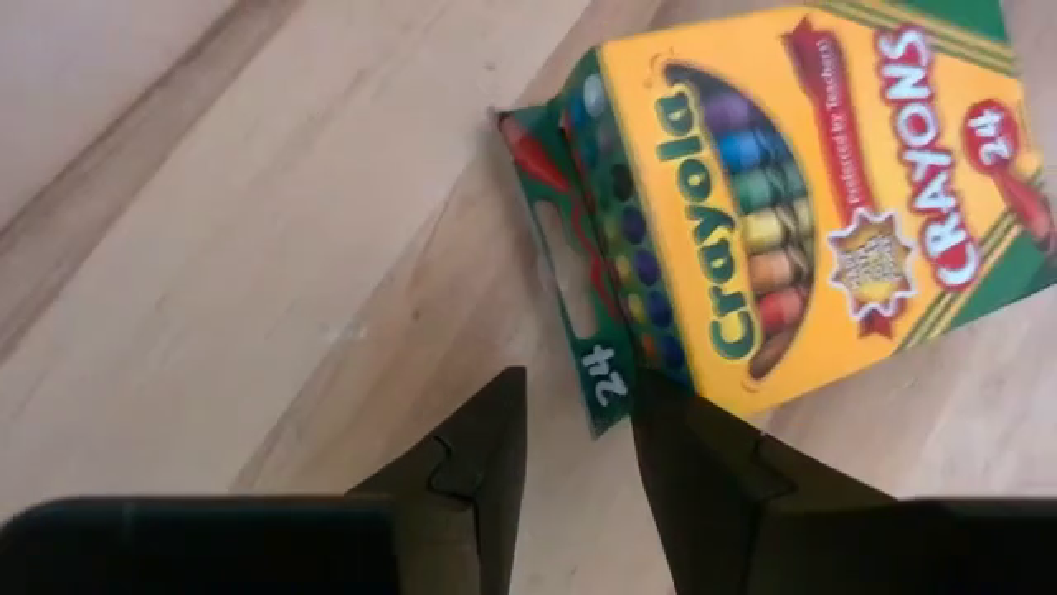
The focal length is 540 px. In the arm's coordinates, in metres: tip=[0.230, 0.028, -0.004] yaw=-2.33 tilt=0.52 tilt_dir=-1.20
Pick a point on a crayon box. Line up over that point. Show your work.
Crayon box: pixel (777, 199)
Where the gripper would land: (573, 393)
Error right in the image ~ 0.031 m
Error up in the image ~ 0.037 m
Image right, in the arm's axes = (cos(yaw), sin(yaw)) = (cos(-2.33), sin(-2.33)) = (-0.688, -0.725)
Image up, in the arm's axes = (-sin(yaw), cos(yaw)) = (0.725, -0.688)
Move = error right * image right + error up * image up = 0.031 * (-0.688, -0.725) + 0.037 * (0.725, -0.688) = (0.005, -0.048) m
Target = tip + move = (0.230, 0.028) + (0.005, -0.048) = (0.235, -0.020) m
Length of the move = sqrt(0.005**2 + (-0.048)**2) = 0.048 m
Lined up already (within 0.02 m)? 0.048 >= 0.02, so no
